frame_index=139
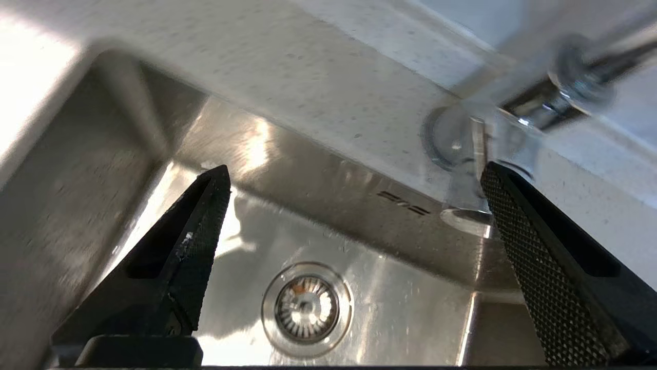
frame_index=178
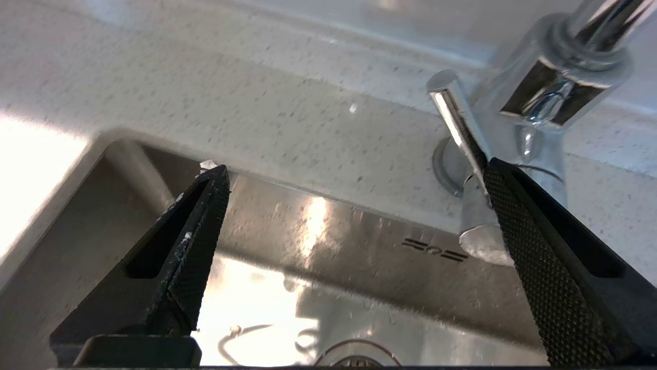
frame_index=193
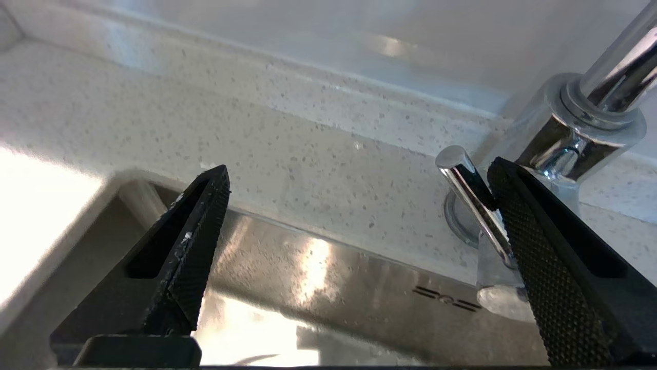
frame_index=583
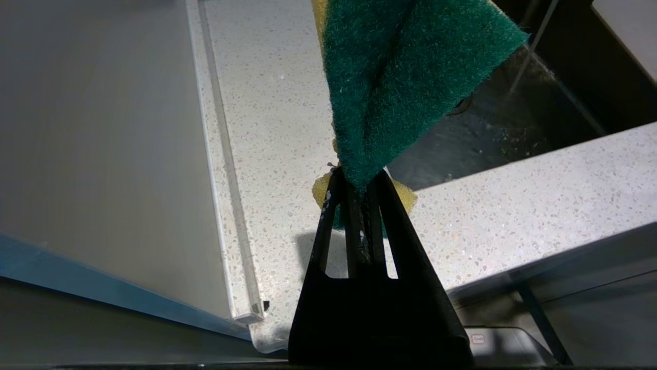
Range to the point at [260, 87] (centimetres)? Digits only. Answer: 38.8
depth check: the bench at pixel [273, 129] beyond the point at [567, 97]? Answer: no
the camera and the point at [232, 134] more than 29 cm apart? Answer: yes
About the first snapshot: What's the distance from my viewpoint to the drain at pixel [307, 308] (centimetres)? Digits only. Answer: 42.7
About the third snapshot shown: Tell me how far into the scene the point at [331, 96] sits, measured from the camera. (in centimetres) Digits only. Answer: 23.9
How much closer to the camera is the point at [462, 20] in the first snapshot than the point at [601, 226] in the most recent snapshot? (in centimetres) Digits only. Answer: 8.3
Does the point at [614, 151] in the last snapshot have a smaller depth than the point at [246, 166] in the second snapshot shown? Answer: no
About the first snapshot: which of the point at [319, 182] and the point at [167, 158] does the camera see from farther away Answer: point at [167, 158]
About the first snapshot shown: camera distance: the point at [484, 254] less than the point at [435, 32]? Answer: no
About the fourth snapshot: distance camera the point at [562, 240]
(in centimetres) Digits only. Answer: 30.8
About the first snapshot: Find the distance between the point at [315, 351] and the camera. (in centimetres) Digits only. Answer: 41.9
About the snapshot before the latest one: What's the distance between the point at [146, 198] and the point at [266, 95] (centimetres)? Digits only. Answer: 11.2
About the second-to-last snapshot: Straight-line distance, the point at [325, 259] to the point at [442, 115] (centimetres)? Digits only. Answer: 12.8
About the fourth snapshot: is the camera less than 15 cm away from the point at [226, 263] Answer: no
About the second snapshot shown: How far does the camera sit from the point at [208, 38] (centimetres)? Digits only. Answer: 25.6
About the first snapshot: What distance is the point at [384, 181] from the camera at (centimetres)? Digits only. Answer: 26.9
